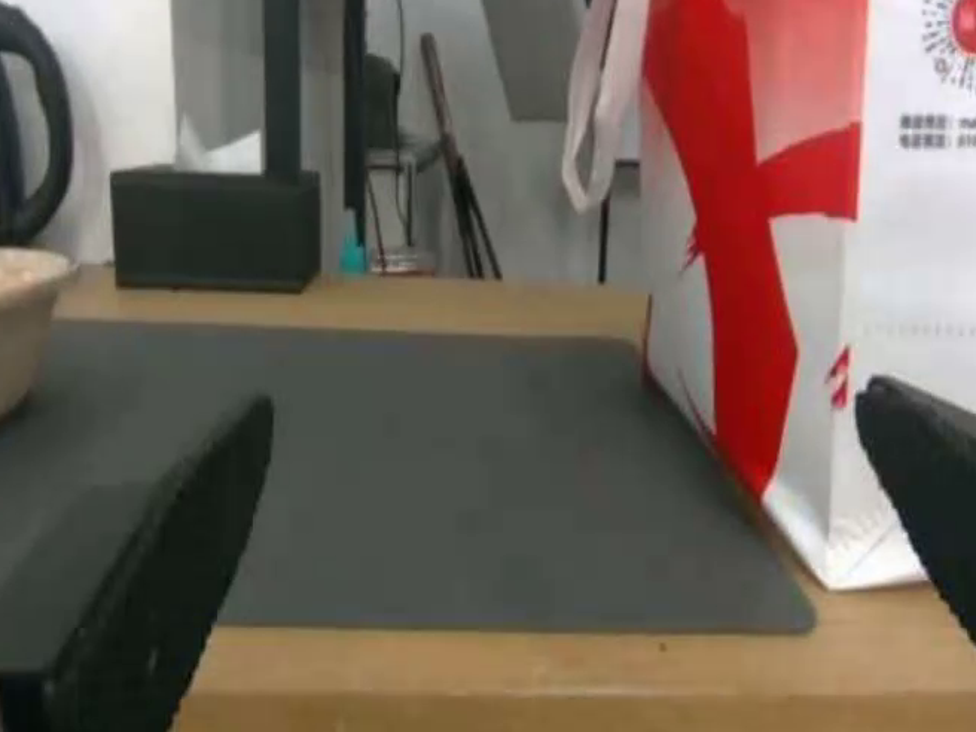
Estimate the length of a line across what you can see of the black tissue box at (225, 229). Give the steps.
Physical span ~ 21.4 cm
Edges: (113, 226), (318, 233)
Span in pixels = sqrt((318 - 113)**2 + (233 - 226)**2) = 205 px
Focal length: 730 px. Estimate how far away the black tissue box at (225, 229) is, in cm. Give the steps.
Distance = focal length * physical span / span in pixels = 730 * 21.4 / 205 = 76.2 cm
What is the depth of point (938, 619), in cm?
30.8
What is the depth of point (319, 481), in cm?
40.5
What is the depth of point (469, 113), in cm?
330.5
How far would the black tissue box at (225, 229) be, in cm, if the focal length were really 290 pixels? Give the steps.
Distance = focal length * physical span / span in pixels = 290 * 21.4 / 205 = 30.3 cm
